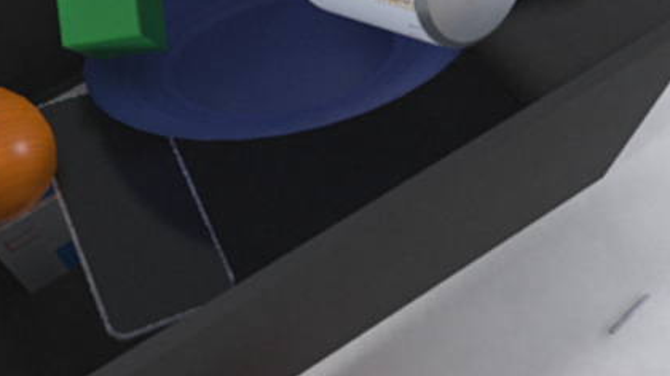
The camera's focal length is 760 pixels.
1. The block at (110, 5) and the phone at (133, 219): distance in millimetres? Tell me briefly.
That's roughly 116 mm.
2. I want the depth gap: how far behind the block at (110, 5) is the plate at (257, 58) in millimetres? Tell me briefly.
That's about 66 mm.
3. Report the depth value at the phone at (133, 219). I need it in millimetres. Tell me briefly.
The phone at (133, 219) sits about 418 mm away.
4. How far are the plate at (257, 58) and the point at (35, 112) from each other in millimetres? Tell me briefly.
Around 139 mm, point to point.
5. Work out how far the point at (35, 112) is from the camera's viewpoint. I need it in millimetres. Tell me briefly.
Maybe 398 mm.
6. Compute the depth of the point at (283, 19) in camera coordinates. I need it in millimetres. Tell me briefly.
Around 505 mm.
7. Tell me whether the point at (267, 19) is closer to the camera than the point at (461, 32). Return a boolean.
false
